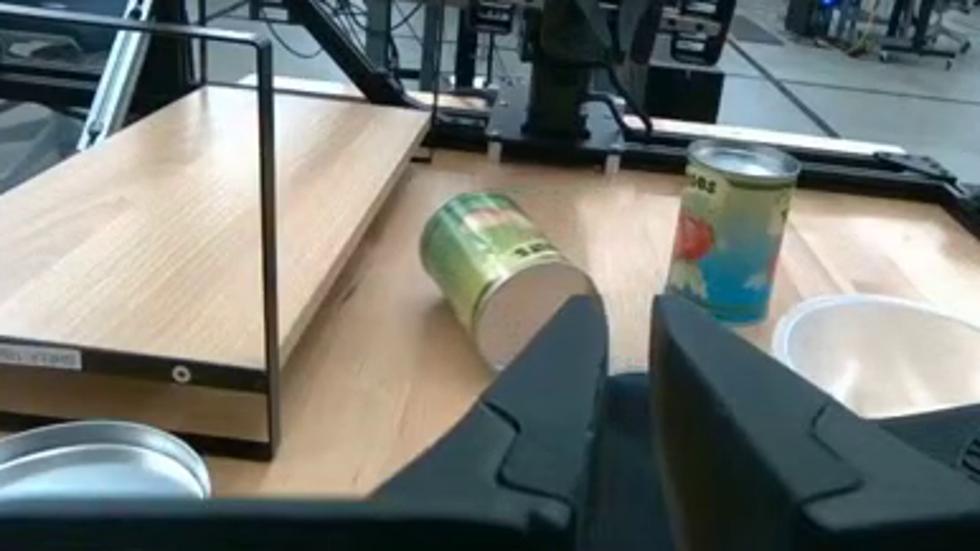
- How far would my fingertips travel in a straight line to get to the tomato-labelled can at x=742, y=176?
- The fingertips are 377 millimetres from the tomato-labelled can at x=742, y=176.
- Distance, please: fingertips to the green-labelled can at x=506, y=278.
- I estimate 292 millimetres.
